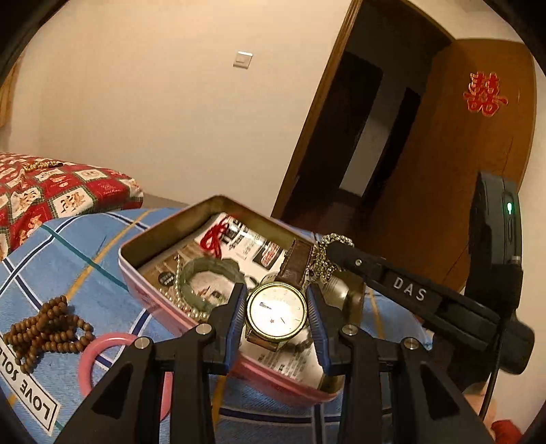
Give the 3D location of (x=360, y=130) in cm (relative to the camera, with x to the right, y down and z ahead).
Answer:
(116.3, -143.8, 244.9)

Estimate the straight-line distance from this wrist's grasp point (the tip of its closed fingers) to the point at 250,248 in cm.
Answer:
12.0

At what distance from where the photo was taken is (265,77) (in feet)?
2.90

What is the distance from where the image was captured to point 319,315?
0.09 m

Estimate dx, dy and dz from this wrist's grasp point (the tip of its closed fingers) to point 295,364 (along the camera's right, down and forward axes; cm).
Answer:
(1.7, 7.2, 2.1)

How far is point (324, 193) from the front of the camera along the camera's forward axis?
2.87 metres

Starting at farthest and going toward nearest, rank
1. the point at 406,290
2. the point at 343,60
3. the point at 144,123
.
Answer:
1. the point at 343,60
2. the point at 144,123
3. the point at 406,290

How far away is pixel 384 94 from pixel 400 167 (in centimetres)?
175.6

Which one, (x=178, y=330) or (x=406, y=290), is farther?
(x=178, y=330)

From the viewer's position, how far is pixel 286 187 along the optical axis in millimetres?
1249

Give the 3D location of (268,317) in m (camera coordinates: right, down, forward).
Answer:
(-0.004, 0.044, 0.108)

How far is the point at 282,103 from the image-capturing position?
3.190ft

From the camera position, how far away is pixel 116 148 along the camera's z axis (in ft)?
3.25

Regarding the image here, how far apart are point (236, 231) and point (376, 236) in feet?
4.78

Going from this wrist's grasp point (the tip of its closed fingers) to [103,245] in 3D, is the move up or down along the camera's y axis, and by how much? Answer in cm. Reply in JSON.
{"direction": "up", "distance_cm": 2.5}

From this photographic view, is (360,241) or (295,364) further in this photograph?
(360,241)

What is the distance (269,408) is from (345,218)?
2.38m

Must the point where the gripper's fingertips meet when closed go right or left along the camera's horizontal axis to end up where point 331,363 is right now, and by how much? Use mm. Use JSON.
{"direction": "right", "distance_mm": 21}

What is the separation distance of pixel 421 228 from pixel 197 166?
4.536 ft

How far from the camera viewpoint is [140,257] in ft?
0.54

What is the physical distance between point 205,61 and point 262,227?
114.2 centimetres

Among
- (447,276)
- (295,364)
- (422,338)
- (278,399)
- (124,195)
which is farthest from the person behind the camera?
(447,276)

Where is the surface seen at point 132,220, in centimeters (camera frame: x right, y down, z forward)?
(-17.5, -1.9, 21.5)

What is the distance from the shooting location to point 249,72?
862mm

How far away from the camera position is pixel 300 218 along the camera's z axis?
188.4 centimetres

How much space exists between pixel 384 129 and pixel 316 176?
126.0cm

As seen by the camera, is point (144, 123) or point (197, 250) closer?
point (197, 250)
